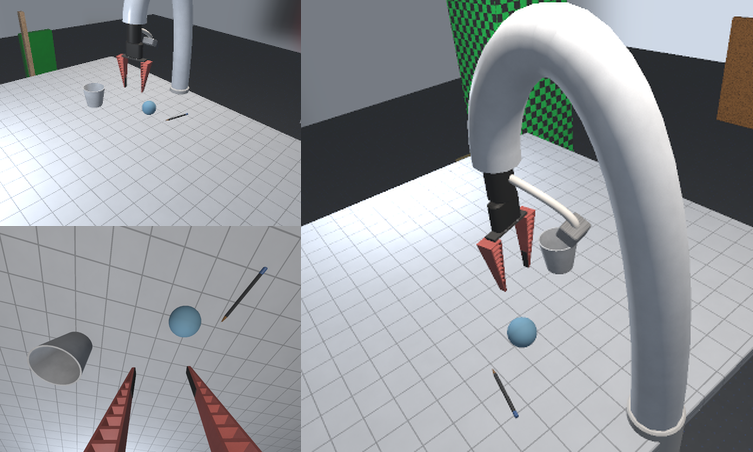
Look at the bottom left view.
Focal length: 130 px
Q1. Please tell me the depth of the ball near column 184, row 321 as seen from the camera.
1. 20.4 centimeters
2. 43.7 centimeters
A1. 1

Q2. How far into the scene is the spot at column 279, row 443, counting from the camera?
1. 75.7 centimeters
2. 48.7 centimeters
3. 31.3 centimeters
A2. 2

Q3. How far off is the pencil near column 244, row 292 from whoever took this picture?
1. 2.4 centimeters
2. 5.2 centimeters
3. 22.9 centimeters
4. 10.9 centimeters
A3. 3

